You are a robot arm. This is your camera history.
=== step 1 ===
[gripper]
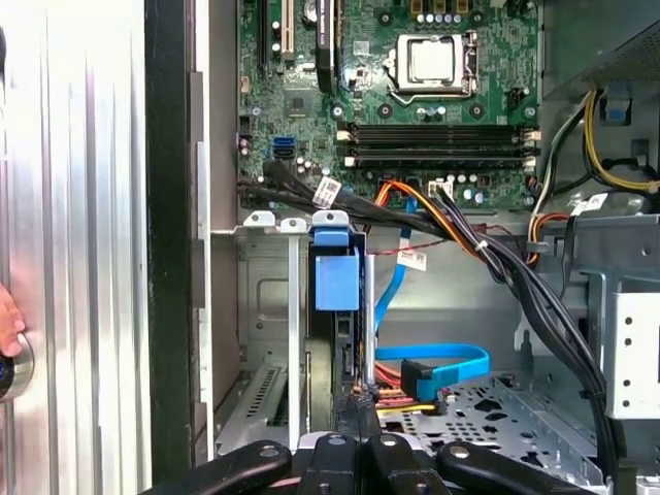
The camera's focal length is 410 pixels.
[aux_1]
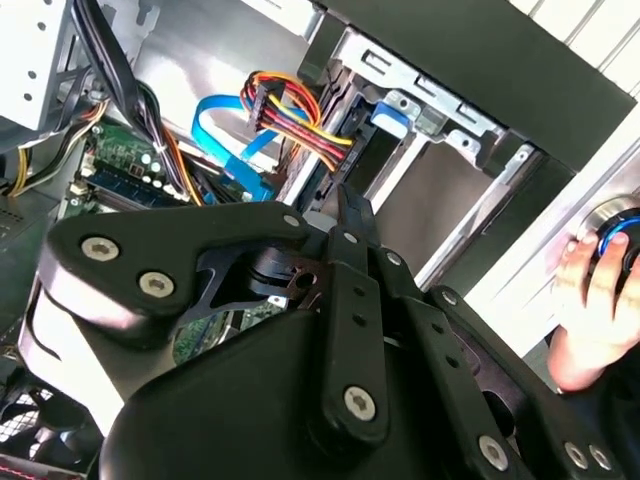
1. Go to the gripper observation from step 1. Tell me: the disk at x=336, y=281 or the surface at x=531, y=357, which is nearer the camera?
the disk at x=336, y=281
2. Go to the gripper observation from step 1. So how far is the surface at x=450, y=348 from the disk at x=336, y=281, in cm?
8.9 centimetres
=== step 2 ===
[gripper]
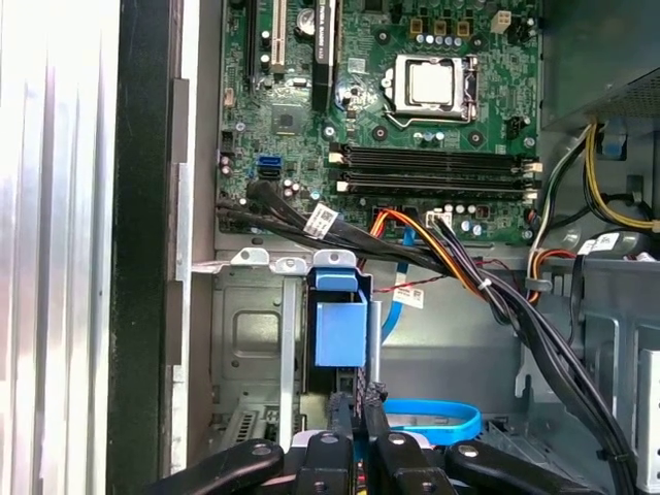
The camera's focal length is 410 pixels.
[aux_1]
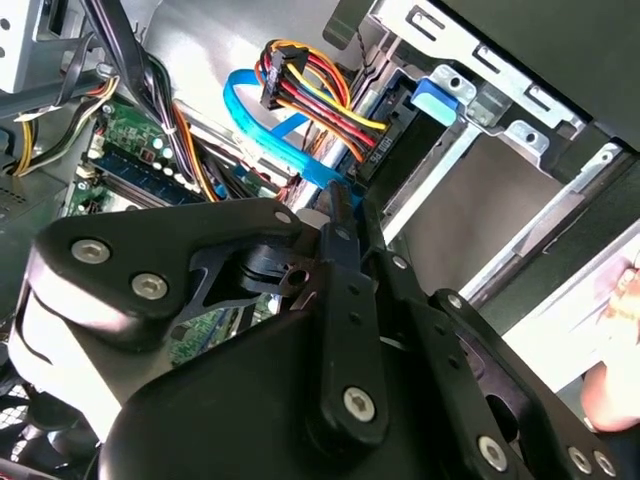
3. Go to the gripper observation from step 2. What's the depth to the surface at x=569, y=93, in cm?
29.4 centimetres
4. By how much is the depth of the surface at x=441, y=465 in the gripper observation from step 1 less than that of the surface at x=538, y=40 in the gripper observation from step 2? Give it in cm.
20.5 centimetres
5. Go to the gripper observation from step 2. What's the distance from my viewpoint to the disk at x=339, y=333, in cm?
16.7 centimetres
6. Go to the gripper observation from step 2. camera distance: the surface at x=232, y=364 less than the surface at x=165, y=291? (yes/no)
no
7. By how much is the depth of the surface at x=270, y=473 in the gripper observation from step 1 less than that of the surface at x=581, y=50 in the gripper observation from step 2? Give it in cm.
17.4 centimetres
